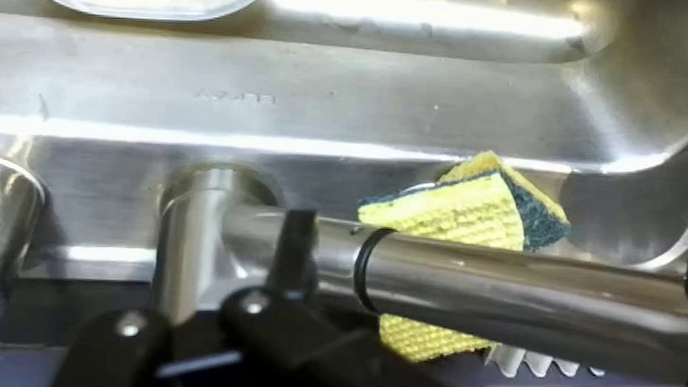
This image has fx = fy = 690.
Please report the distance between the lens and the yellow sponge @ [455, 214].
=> Close to 30.4 centimeters.
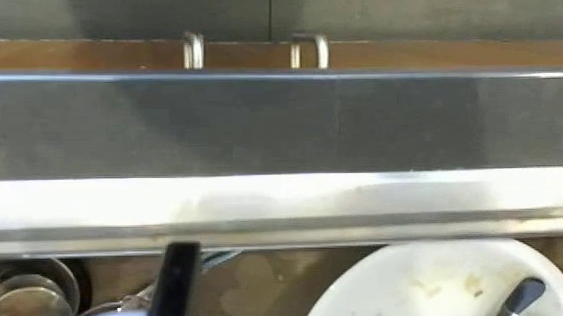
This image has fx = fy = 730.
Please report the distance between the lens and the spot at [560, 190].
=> Close to 36.7 centimeters.
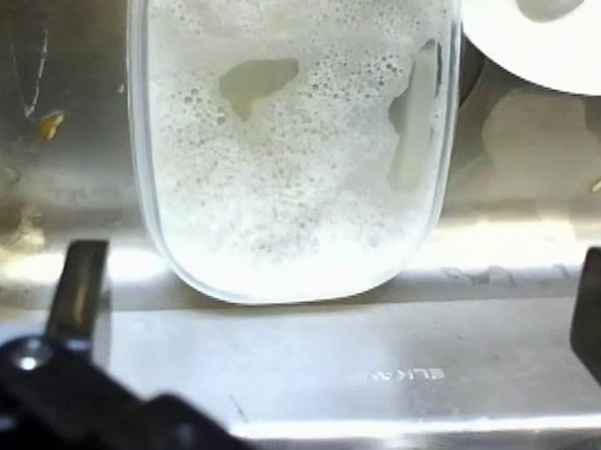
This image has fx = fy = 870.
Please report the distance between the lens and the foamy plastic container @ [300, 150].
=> Close to 42.3 centimeters.
